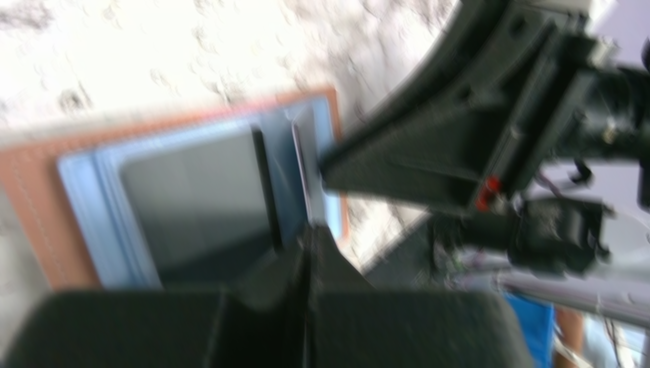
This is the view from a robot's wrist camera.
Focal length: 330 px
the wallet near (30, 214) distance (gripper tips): 0.097 metres
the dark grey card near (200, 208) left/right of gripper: left
